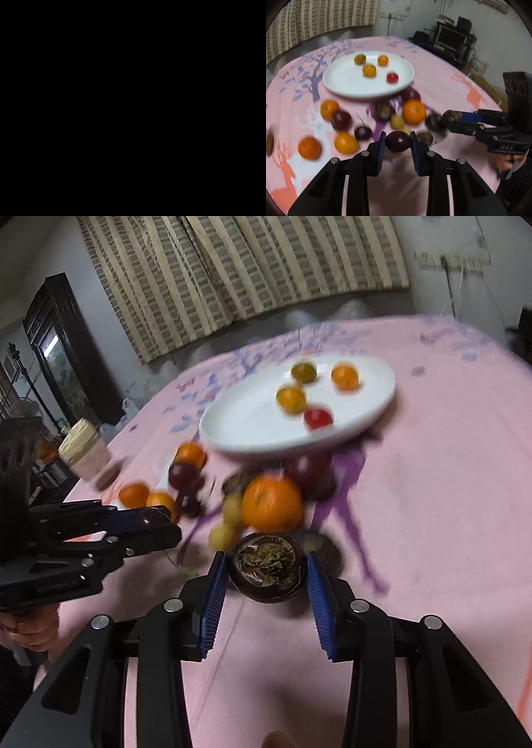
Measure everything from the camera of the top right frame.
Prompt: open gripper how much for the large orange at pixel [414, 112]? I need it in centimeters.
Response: 4.2 cm

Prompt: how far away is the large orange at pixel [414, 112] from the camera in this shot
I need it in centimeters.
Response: 16.9 cm

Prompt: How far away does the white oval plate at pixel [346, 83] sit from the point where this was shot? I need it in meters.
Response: 0.235 m

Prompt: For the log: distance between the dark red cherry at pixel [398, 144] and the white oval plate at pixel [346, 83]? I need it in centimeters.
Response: 21.6 cm

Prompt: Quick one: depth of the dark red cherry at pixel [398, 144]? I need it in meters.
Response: 0.102 m

